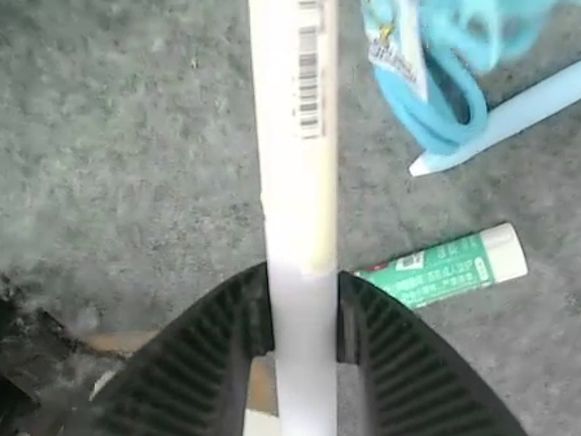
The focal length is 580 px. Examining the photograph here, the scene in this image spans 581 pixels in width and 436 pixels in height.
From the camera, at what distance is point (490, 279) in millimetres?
204

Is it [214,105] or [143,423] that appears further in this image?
[214,105]

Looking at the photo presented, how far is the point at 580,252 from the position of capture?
8.52 inches

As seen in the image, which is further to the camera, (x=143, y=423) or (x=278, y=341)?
(x=278, y=341)

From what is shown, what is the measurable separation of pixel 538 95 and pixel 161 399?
0.150 metres

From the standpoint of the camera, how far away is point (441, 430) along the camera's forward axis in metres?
0.086

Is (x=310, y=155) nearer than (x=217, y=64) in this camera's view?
Yes

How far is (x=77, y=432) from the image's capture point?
86mm

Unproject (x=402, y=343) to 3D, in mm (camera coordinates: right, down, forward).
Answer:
(20, 23, 105)

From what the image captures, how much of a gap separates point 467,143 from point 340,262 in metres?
0.071

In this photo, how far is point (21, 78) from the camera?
0.205 metres

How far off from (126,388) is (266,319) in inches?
1.30

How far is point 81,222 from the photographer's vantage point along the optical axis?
0.231m

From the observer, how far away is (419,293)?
0.691ft

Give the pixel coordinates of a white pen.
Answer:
(291, 77)

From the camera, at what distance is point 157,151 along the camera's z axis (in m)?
0.213

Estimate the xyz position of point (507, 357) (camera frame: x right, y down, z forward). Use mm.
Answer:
(92, 59, 244)
